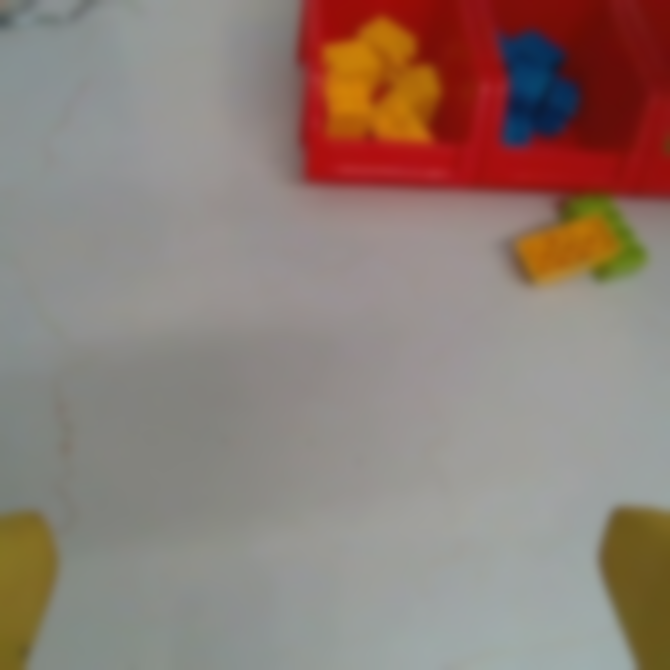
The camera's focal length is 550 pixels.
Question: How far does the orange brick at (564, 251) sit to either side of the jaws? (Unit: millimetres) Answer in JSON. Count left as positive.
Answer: {"left_mm": -168}

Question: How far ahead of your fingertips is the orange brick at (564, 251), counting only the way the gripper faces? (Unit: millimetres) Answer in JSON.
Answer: {"answer_mm": 300}

